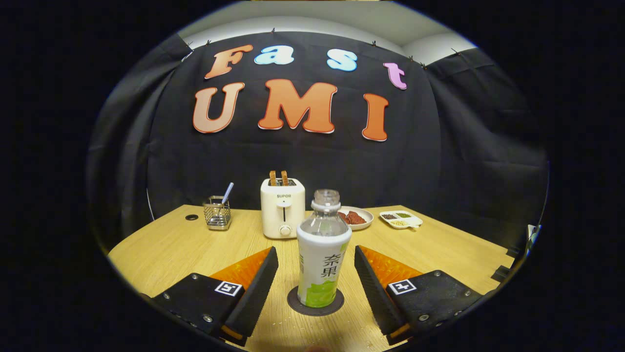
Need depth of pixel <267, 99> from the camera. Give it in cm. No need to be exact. ~59 cm
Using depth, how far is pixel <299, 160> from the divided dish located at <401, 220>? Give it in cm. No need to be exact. ~48 cm
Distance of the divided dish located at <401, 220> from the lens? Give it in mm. ~493 mm
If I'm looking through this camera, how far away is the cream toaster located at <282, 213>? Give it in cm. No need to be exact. ~39 cm
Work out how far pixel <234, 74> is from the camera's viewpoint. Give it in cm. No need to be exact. ~54 cm
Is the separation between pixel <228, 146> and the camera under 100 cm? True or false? True
